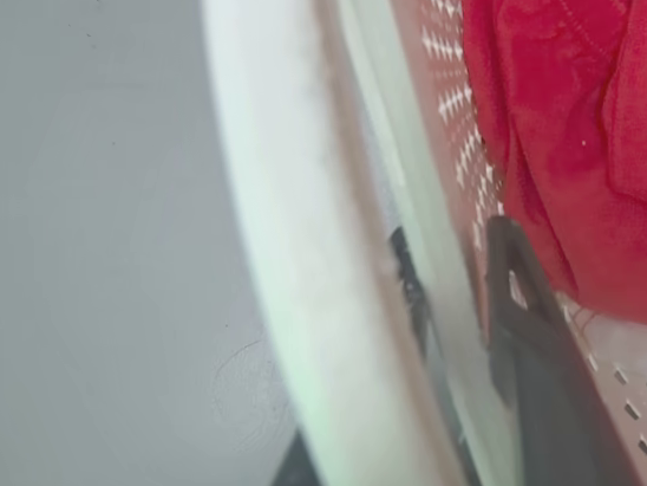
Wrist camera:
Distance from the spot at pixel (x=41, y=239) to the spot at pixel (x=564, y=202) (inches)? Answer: 15.3 inches
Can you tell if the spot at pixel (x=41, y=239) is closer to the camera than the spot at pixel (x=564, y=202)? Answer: No
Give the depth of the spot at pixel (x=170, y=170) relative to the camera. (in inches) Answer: 17.0 inches
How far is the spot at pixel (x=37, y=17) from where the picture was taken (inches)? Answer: 17.6 inches
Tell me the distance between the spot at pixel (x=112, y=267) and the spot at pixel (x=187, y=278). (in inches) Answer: 2.2 inches
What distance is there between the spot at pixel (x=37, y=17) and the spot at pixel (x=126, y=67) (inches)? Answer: 3.0 inches
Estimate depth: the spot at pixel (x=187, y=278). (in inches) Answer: 17.2 inches
